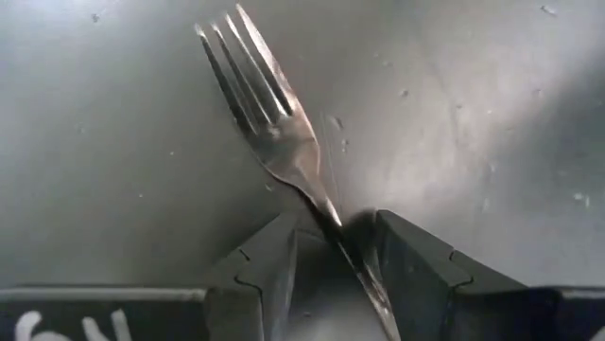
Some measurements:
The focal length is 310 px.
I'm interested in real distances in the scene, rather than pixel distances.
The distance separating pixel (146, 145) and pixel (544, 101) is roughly 16 centimeters.
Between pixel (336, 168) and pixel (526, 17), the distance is 10 centimeters.
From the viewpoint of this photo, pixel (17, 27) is 11 centimeters away.
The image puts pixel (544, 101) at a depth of 13 centimeters.
